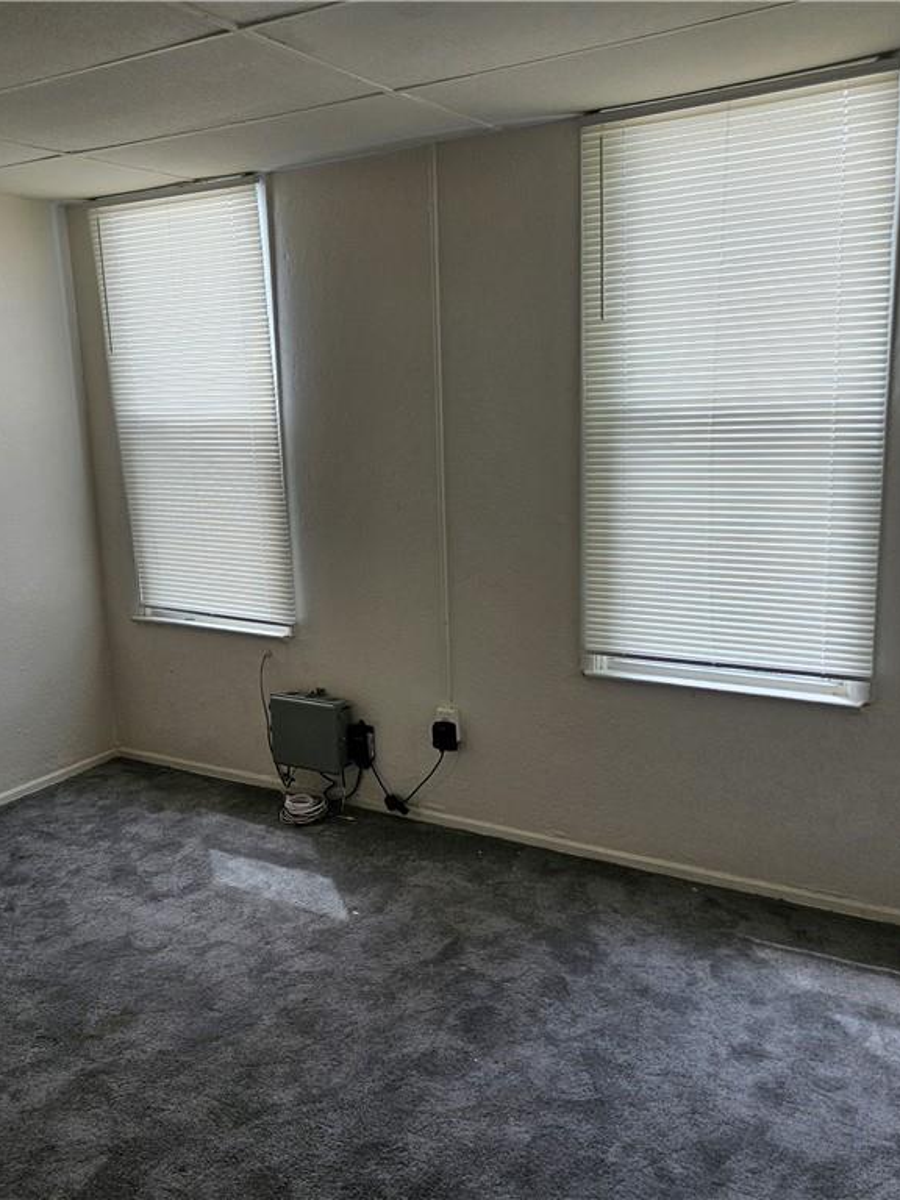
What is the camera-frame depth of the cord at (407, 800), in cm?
383.1
